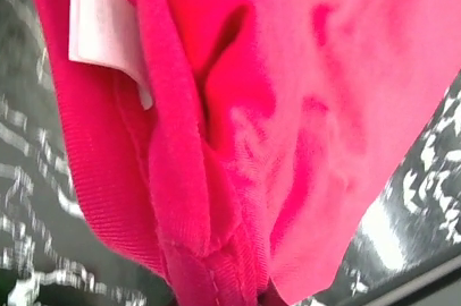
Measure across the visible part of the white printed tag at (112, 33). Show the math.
Real span ≈ 1.6 cm
Edges: (70, 42), (138, 29)
Span in pixels = √((138 - 70)² + (42 - 29)²) = 69 px
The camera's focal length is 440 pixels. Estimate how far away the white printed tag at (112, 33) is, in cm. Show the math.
Distance = focal length · real span / span in pixels = 440 · 1.6 / 69 = 10.2 cm
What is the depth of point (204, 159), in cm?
9.4
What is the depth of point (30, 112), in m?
0.212
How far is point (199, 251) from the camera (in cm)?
8.8
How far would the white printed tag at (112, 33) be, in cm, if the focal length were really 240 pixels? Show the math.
Distance = focal length · real span / span in pixels = 240 · 1.6 / 69 = 5.6 cm
